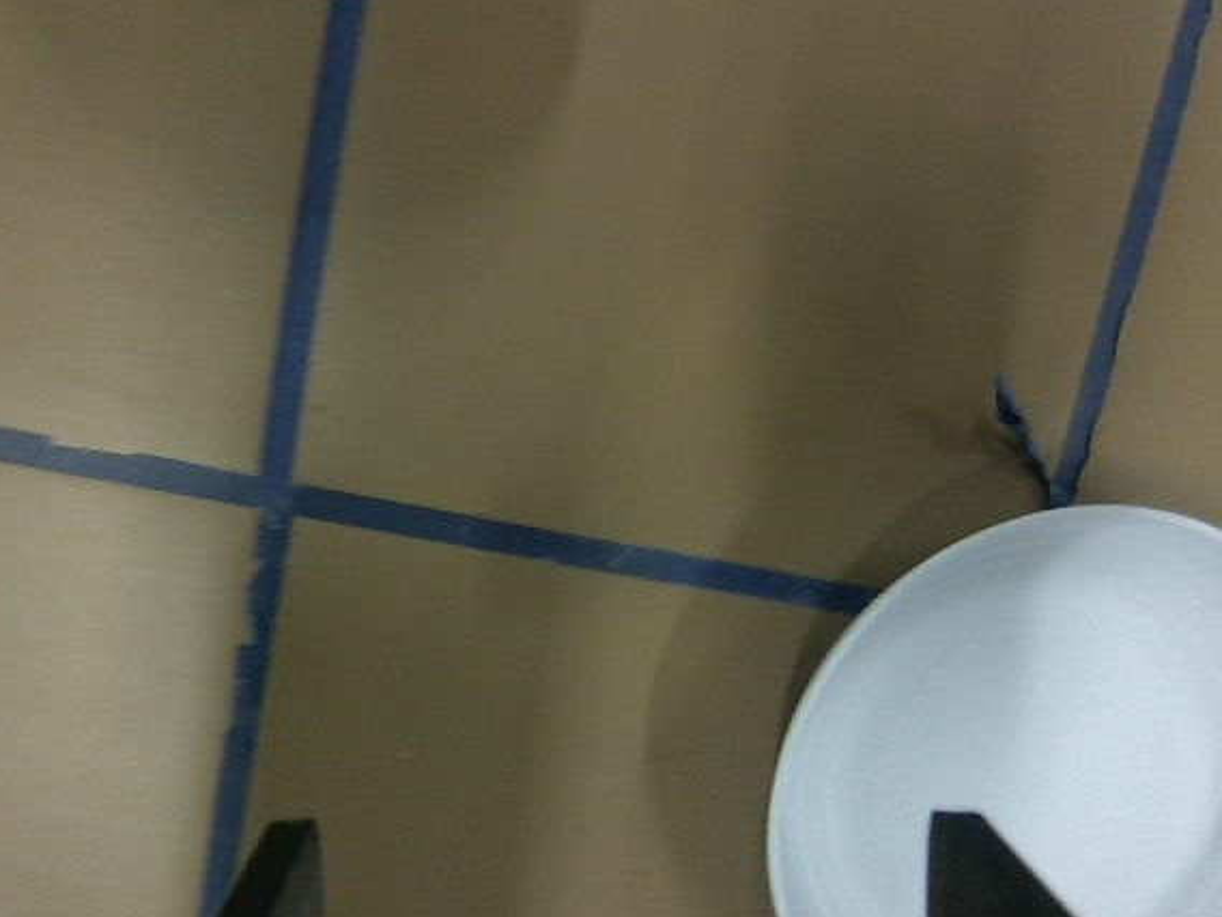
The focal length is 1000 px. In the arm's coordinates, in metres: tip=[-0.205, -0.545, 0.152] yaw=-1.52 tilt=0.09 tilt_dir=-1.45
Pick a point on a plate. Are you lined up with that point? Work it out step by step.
Plate: pixel (1029, 681)
Spot straight below the gripper: (539, 616)
Gap right in the picture ≈ 0.161 m
Gap up in the picture ≈ -0.029 m
Picture right, in the arm's axes = (cos(yaw), sin(yaw)) = (cos(-1.52), sin(-1.52)) = (0.051, -0.999)
Picture up, in the arm's axes = (-sin(yaw), cos(yaw)) = (0.999, 0.051)
Move = gap right × picture right + gap up × picture up = 0.161 × (0.051, -0.999) + (-0.029) × (0.999, 0.051) = (-0.021, -0.162) m
Goal = tip + move = (-0.205, -0.545) + (-0.021, -0.162) = (-0.226, -0.707) m
Distance to move = √((-0.021)² + (-0.162)²) = 0.163 m
Lined up (within 0.02 m)? 0.163 ≥ 0.02, so no
